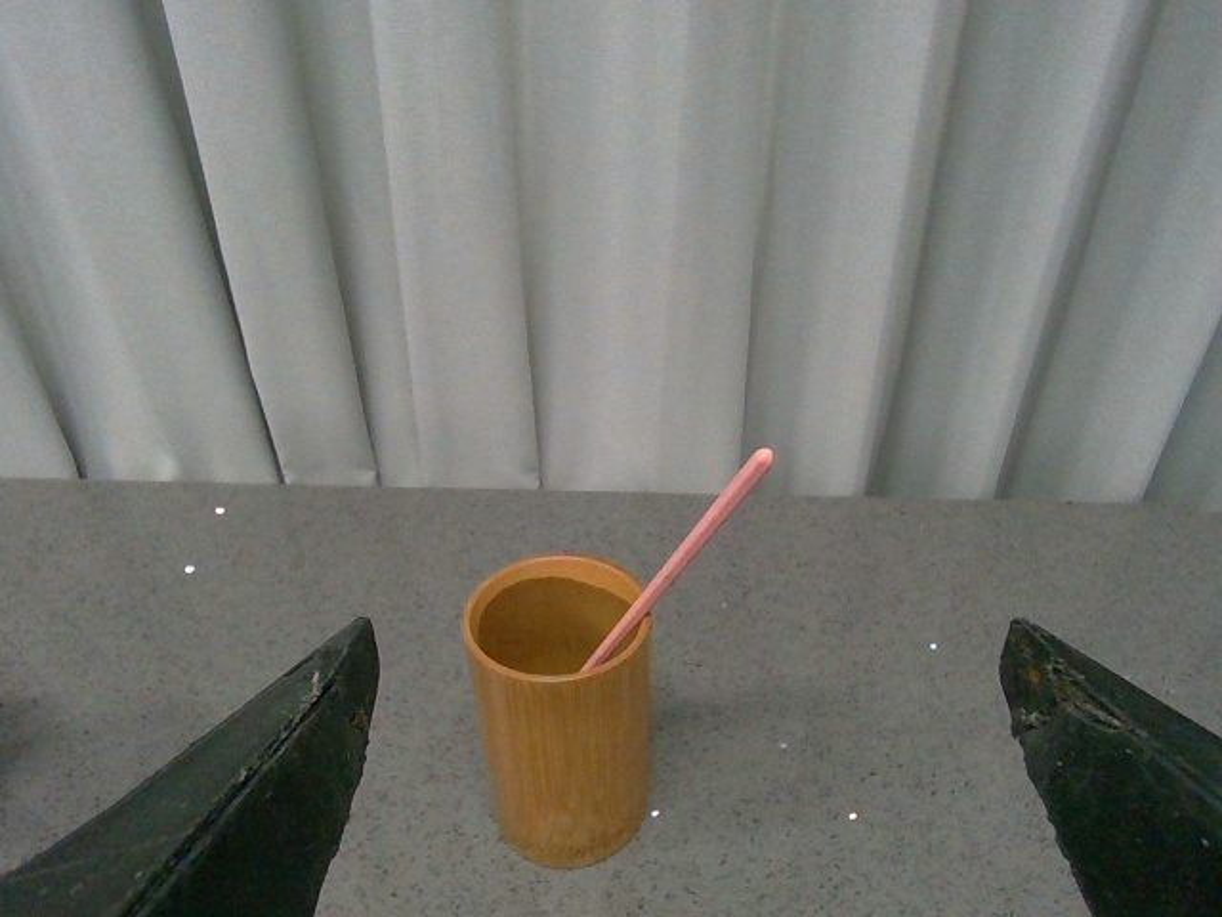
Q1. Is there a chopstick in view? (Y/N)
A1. Y

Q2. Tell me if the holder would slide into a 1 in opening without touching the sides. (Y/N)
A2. N

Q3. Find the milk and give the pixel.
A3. I can't spot any milk.

